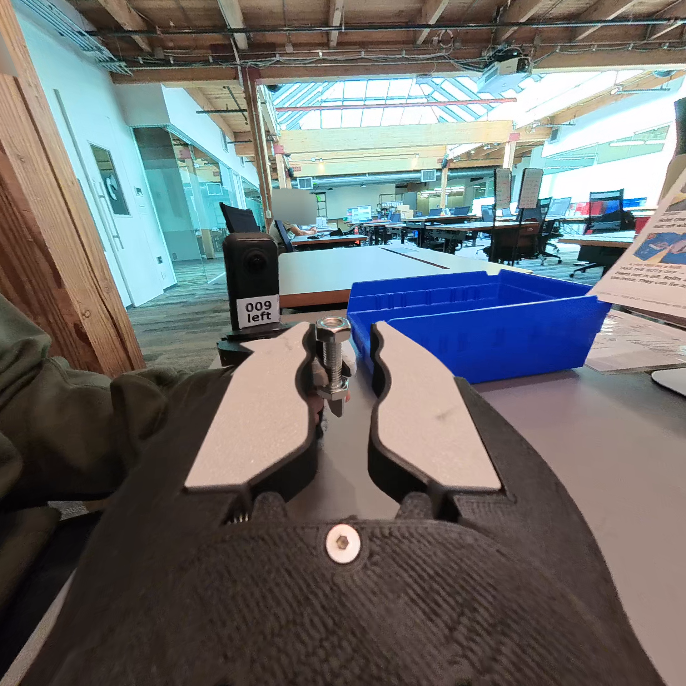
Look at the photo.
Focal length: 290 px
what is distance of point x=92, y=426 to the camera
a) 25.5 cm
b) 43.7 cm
a)
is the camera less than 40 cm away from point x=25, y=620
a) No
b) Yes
b)
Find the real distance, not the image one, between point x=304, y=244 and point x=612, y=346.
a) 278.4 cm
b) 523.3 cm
a)
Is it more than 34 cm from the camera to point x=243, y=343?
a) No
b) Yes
a)
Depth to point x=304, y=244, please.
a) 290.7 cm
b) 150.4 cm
a)
